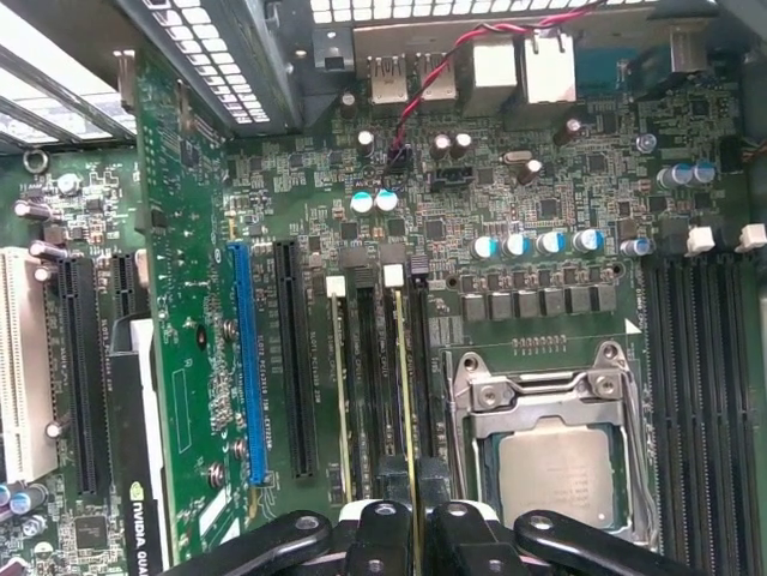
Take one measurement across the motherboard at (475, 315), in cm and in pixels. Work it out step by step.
Physical span: about 28.0 cm
Edge pixels: (41, 315), (753, 315)
Span in pixels = 753 - 41 = 712 px
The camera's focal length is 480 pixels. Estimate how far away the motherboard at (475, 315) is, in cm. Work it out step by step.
Depth = focal length * physical span / span in pixels = 480 * 28.0 / 712 = 18.9 cm
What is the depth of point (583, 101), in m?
0.187
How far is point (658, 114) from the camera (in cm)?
18.9
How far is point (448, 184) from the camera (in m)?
0.178
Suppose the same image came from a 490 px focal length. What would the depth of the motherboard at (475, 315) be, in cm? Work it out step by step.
Depth = focal length * physical span / span in pixels = 490 * 28.0 / 712 = 19.3 cm
